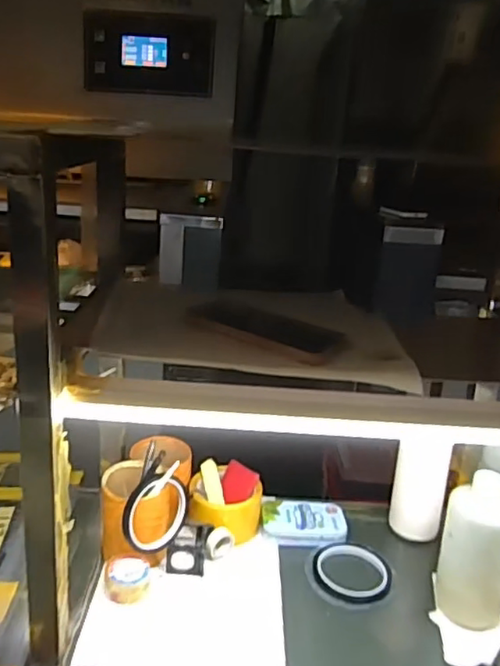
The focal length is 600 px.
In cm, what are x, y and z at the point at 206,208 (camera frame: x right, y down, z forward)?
(-13.5, -38.5, 181.0)

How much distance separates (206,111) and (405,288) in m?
1.127

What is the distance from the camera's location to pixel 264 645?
0.653 meters

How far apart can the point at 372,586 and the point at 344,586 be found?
3.4 centimetres

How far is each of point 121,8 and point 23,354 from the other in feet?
6.694

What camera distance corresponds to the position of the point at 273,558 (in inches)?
30.60

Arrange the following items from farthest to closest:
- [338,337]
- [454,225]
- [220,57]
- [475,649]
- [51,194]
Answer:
1. [454,225]
2. [220,57]
3. [475,649]
4. [338,337]
5. [51,194]

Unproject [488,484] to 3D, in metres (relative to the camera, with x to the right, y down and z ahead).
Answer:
(0.260, 0.165, 0.672)

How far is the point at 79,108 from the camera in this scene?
2287mm

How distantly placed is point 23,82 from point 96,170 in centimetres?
191.2

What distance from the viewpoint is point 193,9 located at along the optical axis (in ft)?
6.979

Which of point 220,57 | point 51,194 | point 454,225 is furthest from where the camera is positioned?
point 454,225

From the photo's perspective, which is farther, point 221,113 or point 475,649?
point 221,113

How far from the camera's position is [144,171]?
2.497 m

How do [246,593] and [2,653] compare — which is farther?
[246,593]

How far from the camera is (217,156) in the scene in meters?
2.395

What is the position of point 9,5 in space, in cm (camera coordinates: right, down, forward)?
(-90.5, -123.4, 214.9)

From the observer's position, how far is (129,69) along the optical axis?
2236 millimetres

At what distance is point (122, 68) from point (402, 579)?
2.083 meters

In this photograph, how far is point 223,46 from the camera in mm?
2212

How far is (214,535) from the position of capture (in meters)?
0.765

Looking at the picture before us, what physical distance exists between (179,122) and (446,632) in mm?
2084
